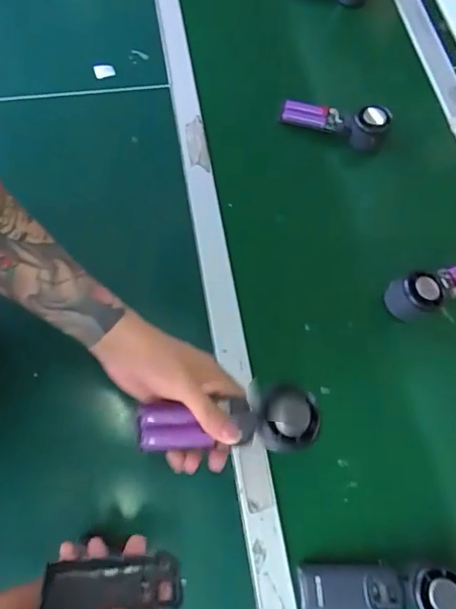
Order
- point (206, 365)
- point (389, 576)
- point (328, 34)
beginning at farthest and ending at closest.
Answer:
1. point (328, 34)
2. point (389, 576)
3. point (206, 365)

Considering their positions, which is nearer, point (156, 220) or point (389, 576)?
point (389, 576)

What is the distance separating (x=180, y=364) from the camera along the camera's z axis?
18.26 inches

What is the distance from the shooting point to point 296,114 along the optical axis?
760 millimetres

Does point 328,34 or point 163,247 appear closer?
point 163,247

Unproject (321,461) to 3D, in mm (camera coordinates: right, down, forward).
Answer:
(106, 177, 669)

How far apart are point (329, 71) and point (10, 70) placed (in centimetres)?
72.7

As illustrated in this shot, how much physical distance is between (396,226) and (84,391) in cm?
52.2

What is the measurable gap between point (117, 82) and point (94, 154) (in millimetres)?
127

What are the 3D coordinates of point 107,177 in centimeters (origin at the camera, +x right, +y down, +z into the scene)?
(-19.3, -20.4, 77.4)

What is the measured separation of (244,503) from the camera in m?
0.637

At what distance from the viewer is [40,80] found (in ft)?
3.579

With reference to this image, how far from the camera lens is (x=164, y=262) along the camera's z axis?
0.862 metres

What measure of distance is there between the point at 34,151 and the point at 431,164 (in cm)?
61.9

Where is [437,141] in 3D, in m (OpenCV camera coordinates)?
(0.320, -0.254, 0.788)

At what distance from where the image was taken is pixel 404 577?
617mm

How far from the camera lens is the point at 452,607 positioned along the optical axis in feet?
1.933

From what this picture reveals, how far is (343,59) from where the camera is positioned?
0.987 meters

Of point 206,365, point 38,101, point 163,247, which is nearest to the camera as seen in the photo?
point 206,365

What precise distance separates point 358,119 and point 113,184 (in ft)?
1.283

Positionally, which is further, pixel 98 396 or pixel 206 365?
pixel 98 396

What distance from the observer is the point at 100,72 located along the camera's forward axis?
75.2cm

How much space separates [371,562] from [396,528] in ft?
0.153
